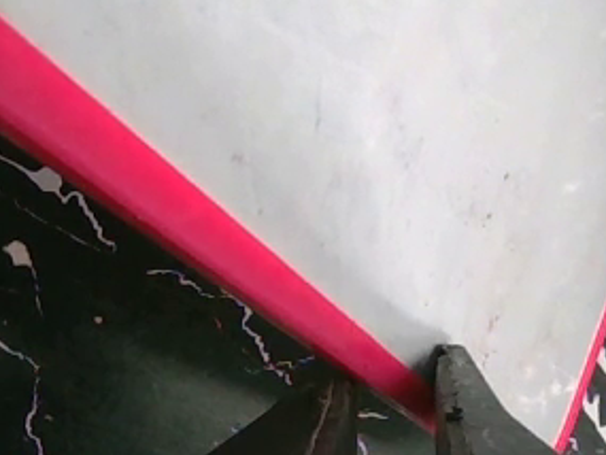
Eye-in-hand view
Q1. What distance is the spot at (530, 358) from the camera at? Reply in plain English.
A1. The range from the camera to the spot at (530, 358) is 19.5 cm.

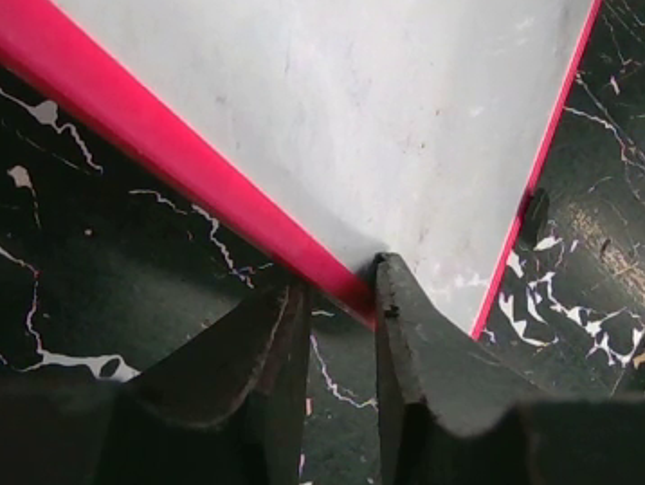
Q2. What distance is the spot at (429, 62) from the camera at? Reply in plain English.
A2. The range from the camera to the spot at (429, 62) is 14.2 cm.

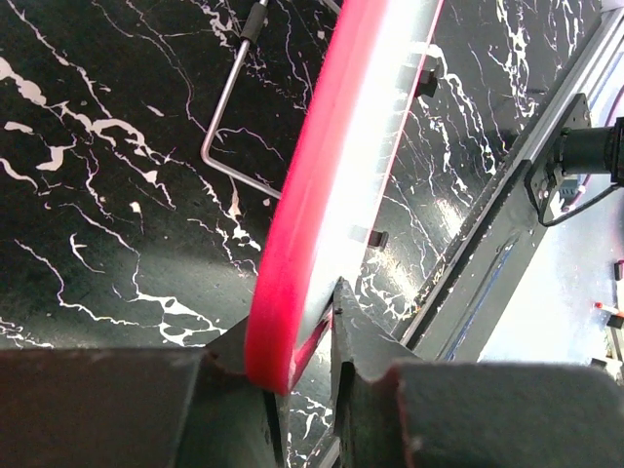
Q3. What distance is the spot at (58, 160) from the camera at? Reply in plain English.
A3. The range from the camera to the spot at (58, 160) is 20.3 cm.

